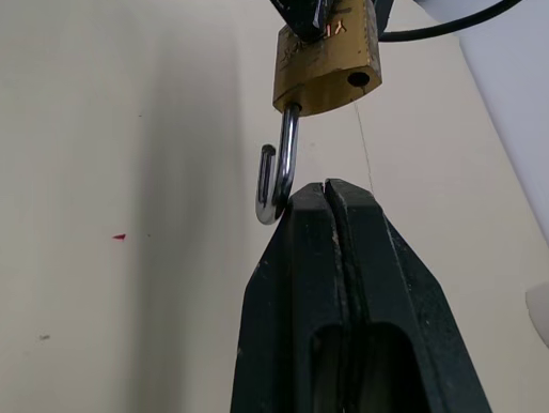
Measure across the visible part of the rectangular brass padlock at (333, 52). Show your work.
Physical size ≈ 2.7 cm
Opposite edges: (277, 59), (377, 47)
Size in pixels = √((377 - 277)² + (59 - 47)²) = 101 px
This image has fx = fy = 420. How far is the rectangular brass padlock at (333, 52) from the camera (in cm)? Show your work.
Distance = focal length × physical size / size in pixels = 420 × 2.7 / 101 = 11.2 cm
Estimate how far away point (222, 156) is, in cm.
29.4
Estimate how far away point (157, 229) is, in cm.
23.8
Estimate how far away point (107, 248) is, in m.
0.216
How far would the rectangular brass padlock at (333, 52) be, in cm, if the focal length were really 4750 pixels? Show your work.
Distance = focal length × physical size / size in pixels = 4750 × 2.7 / 101 = 127.0 cm
